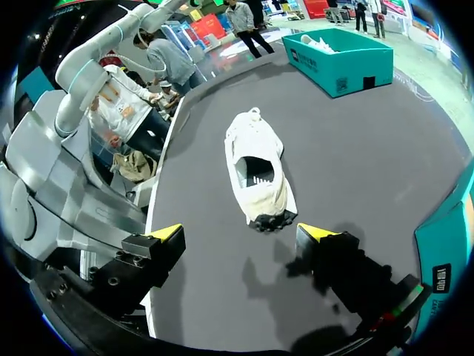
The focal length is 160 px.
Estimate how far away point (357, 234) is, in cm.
19.0
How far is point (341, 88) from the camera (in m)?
0.332
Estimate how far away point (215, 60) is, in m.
4.221
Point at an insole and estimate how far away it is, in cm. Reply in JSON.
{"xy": [261, 172], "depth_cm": 28.9}
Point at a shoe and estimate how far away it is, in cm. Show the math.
Pixel: (254, 147)
Edges: (230, 176), (280, 165)
Size in pixels = sqrt((280 - 230)**2 + (176 - 165)**2) = 51 px
Real size ~ 7.9 cm
Distance = focal length * real size / size in pixels = 160 * 7.9 / 51 = 24.8 cm
